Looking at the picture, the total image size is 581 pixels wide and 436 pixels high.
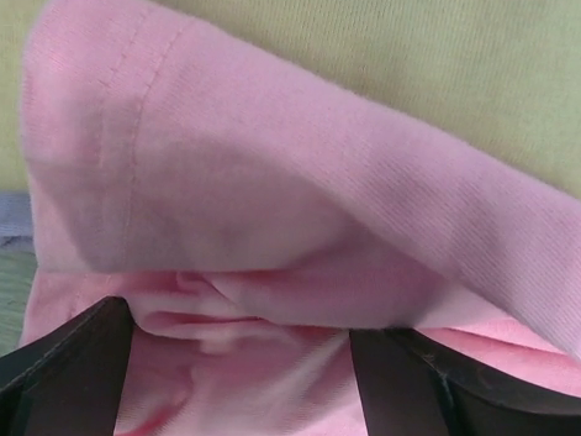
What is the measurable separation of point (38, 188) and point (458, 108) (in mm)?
79

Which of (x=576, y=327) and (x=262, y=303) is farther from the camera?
(x=262, y=303)

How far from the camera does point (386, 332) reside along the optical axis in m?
0.113

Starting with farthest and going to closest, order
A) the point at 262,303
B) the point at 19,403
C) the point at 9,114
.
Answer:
1. the point at 262,303
2. the point at 9,114
3. the point at 19,403

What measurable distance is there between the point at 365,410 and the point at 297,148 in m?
0.086

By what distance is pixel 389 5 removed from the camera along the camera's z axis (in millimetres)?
89

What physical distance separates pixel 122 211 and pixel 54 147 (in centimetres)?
1.7

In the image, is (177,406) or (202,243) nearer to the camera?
(202,243)

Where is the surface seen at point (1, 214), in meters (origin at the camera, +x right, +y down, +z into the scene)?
(-0.071, -0.001, 0.113)

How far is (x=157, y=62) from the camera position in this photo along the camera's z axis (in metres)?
0.072

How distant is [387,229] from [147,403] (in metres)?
0.098

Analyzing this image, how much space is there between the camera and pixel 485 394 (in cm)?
7.5

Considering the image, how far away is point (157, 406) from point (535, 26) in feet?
0.430

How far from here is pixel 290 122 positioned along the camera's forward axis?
2.91 inches

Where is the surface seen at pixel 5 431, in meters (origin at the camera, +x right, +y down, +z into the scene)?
(-0.043, 0.032, 0.067)

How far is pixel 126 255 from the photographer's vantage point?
0.100 metres

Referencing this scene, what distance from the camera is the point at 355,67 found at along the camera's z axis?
9.1 cm

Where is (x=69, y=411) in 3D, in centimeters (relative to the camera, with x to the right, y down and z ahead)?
(-4.5, 3.9, 9.2)

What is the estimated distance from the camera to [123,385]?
0.137m

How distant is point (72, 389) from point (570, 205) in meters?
0.099

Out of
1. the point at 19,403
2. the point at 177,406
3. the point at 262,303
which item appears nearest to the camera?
the point at 19,403

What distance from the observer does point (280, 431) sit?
0.148 meters
